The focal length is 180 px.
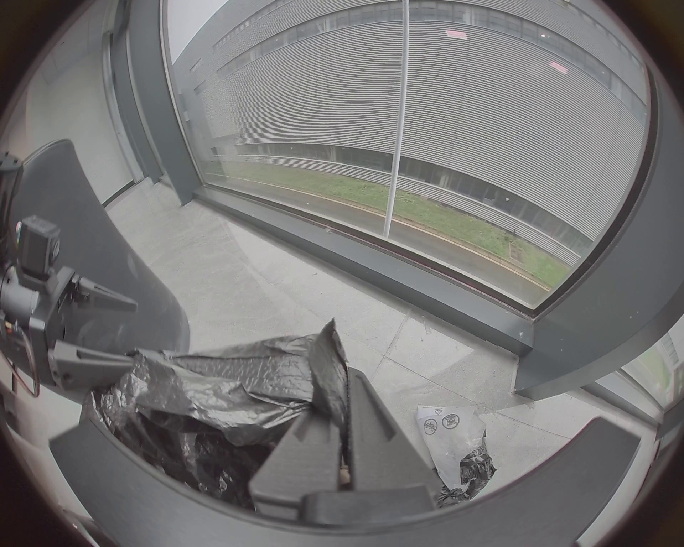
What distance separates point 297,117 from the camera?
358 mm

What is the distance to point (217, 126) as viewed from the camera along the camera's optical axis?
460 mm

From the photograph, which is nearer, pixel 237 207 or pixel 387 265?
pixel 387 265

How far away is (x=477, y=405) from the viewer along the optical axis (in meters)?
0.234

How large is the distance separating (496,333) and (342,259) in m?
0.352

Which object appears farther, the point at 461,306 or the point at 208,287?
the point at 208,287

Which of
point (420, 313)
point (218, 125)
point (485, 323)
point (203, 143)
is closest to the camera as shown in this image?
point (485, 323)

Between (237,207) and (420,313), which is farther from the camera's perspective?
(237,207)

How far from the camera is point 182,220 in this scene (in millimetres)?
672

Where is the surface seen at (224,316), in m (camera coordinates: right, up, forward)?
(-0.261, -0.094, 0.366)

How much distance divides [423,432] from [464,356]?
162 millimetres

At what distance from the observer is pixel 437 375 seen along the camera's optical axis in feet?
0.913

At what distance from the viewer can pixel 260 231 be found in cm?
55.4

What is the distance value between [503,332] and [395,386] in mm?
225

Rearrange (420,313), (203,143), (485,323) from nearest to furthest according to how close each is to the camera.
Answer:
(485,323), (420,313), (203,143)

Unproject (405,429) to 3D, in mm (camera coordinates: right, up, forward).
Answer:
(102, -246, 233)

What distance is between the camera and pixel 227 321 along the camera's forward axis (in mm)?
359

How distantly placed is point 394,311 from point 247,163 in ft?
2.059

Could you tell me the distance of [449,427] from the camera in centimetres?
17.9

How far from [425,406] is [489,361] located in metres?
0.161

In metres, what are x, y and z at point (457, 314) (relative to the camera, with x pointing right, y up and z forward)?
(0.220, -0.076, 0.313)

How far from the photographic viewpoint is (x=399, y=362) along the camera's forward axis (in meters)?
0.301

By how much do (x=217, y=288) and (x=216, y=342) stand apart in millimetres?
149
